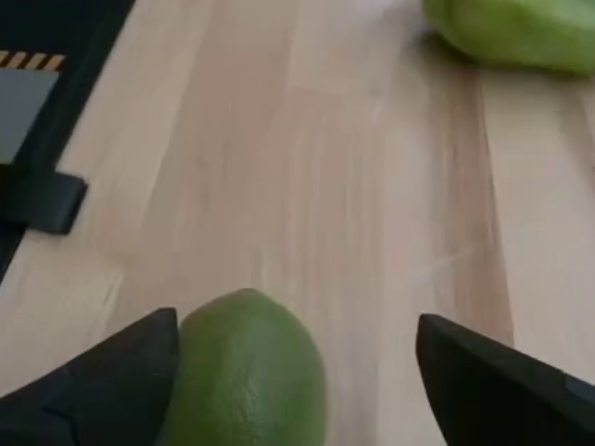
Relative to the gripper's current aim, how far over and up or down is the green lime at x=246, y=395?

Left: 1.4 cm, down: 0.8 cm

